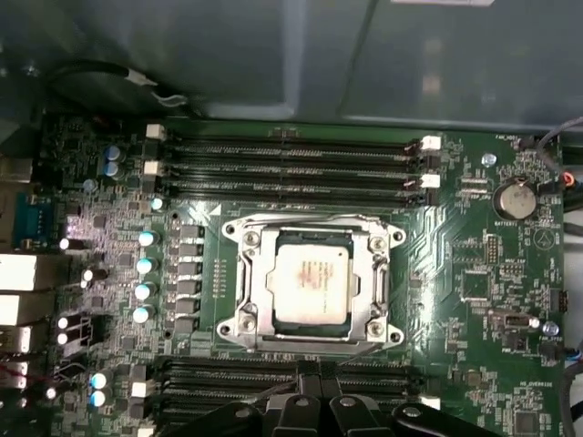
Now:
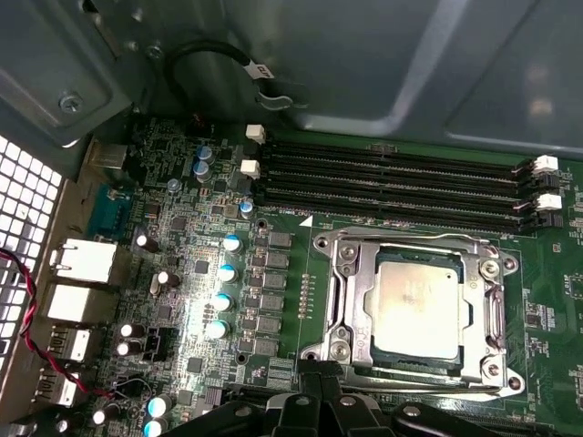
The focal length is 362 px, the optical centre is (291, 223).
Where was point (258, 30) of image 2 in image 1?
[124, 48]
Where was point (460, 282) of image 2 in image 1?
[350, 258]
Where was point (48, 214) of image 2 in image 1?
out of view
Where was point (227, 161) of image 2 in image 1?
[138, 157]
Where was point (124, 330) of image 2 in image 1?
[61, 323]
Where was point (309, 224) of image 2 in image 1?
[218, 213]
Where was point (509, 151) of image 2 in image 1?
[405, 127]
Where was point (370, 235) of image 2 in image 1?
[272, 220]
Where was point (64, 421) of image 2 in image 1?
[23, 399]
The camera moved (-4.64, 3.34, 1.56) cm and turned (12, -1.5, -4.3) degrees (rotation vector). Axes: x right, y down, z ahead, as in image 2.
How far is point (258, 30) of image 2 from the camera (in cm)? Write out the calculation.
Match in image 1: (124, 48)
Lens distortion: small
With the camera's turn undone = (124, 48) rotated by (-12, 1.5, 4.3) degrees = (157, 125)
Disparity in x = 157 - 258 = -101 px
Pixels from centre = 157 - 291 = -134 px
Depth = (focal length · move right - pixels from centre · move ahead) / disparity = (362 · (-4.64) - (-134) · 1.56) / (-101) = (-1679.68 - (-209.04)) / (-101) = -1470.64 / (-101) = 14.6 cm
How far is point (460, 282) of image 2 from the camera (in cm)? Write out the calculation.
Match in image 1: (350, 258)
Lens distortion: small
With the camera's turn undone = (350, 258) rotated by (-12, 1.5, 4.3) degrees = (357, 343)
Disparity in x = 357 - 460 = -103 px
Pixels from centre = 357 - 291 = 66 px
Depth = (focal length · move right - pixels from centre · move ahead) / disparity = (362 · (-4.64) - 66 · 1.56) / (-103) = (-1679.68 - 102.96) / (-103) = -1782.64 / (-103) = 17.3 cm
